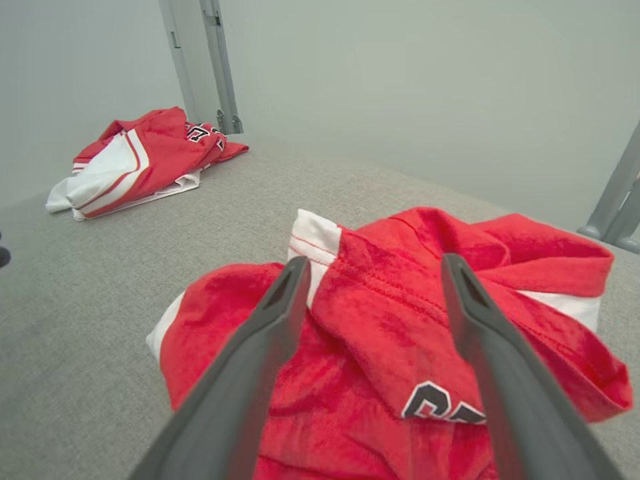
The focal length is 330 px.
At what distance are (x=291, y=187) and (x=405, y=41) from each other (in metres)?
0.43

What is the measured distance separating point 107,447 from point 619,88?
683 mm

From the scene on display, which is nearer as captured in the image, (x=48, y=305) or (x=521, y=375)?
(x=521, y=375)

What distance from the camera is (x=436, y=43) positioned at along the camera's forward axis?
1.856 ft

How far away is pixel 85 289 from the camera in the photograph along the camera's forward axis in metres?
0.27

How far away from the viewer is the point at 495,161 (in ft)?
1.93

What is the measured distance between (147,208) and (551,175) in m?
0.61

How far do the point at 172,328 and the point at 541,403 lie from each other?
0.19 metres

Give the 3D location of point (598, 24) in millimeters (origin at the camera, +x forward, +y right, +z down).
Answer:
(404, 392, -307)

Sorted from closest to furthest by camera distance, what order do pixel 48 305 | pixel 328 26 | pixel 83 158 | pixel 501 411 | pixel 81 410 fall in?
pixel 501 411
pixel 81 410
pixel 48 305
pixel 83 158
pixel 328 26

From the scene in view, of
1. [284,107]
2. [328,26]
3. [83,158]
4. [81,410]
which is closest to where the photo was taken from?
[81,410]

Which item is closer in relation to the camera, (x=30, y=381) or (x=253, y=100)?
(x=30, y=381)

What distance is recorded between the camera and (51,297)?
26.8cm

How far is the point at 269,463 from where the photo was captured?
14.5 cm

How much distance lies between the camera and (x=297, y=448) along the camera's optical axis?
0.467 ft

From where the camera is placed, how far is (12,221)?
0.36m

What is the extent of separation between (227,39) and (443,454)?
1.05 meters

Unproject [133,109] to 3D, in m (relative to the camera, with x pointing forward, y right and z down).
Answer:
(0.863, -0.459, -0.324)

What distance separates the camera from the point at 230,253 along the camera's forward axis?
11.29 inches

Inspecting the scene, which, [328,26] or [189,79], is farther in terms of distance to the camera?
[189,79]

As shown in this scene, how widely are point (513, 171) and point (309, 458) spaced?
0.61 m

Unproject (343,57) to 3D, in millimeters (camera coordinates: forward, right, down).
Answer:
(707, 52, -397)

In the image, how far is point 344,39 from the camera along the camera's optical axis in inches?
27.01
